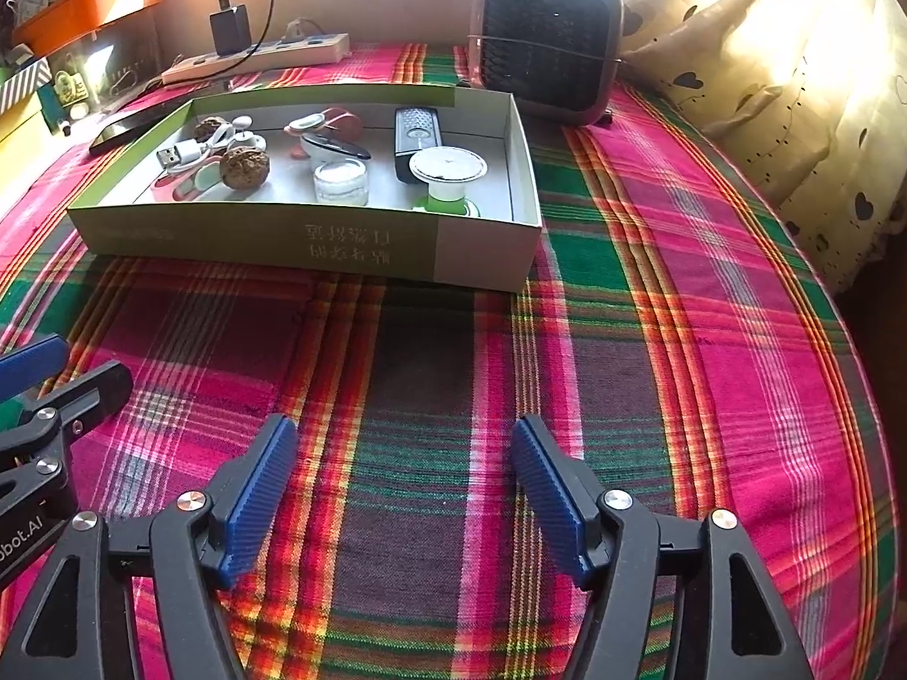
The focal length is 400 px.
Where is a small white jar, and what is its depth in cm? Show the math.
Position in the image: (341, 180)
Edge pixels: (313, 182), (368, 182)
Size in the image = 368 - 313 = 55 px
Real size ≈ 2.7 cm
Depth = focal length * real size / size in the image = 400 * 2.7 / 55 = 19.6 cm
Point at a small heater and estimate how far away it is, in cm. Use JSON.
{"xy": [545, 42], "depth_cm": 22.1}
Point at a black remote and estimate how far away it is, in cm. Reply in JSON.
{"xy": [417, 138], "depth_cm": 19.7}
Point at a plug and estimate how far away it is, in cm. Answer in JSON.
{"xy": [189, 153], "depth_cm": 19.1}
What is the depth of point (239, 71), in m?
0.391
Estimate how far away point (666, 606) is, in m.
0.079
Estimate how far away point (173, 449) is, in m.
0.117
